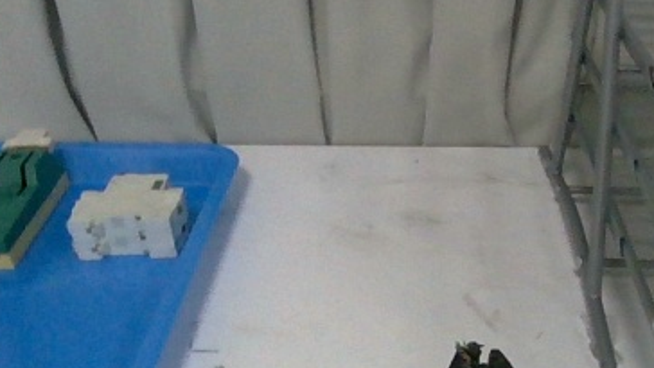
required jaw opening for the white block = 3.3 inches
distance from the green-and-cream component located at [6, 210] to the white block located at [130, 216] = 4.2 inches
